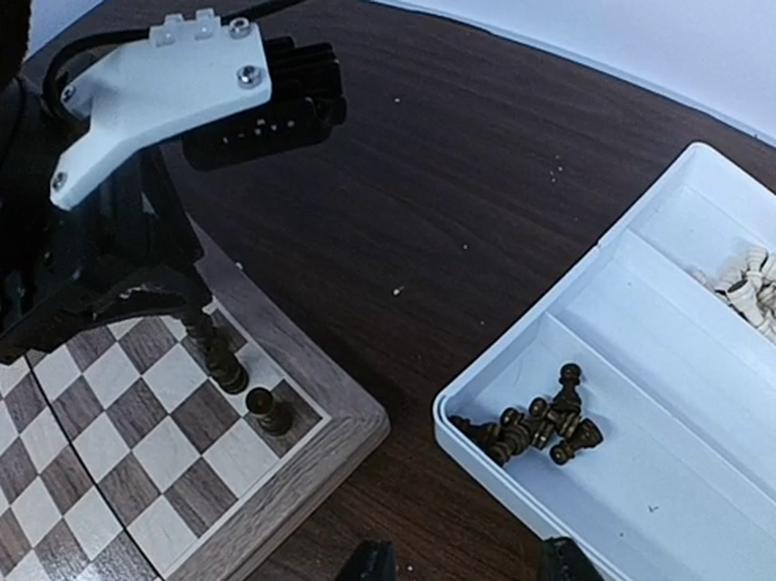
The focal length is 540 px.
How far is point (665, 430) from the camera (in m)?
0.26
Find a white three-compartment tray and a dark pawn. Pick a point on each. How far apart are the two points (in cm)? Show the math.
White three-compartment tray: at (753, 496), depth ≈ 23.9 cm
Dark pawn: at (587, 436), depth ≈ 26.0 cm
Gap in the image plane ≈ 9.7 cm
Depth gap = 26.0 − 23.9 = 2.1 cm
Total distance = √(gap in the image plane² + depth gap²) = √(9.7² + 2.1²) = 9.9 cm
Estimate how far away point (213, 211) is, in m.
0.35
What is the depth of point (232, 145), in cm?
14.8
